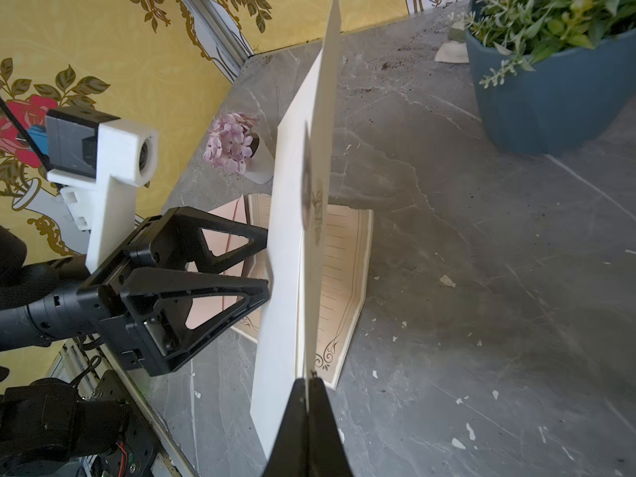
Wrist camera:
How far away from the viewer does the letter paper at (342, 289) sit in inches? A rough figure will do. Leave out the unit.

13

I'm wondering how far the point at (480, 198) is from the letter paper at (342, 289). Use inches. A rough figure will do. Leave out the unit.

7

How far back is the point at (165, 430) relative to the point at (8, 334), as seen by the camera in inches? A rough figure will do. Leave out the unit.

7

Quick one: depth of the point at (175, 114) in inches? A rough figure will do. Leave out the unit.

25

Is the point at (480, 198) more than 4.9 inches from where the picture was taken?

Yes.

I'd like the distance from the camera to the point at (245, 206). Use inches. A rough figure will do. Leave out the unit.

18

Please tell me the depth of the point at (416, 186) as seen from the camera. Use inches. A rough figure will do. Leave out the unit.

13

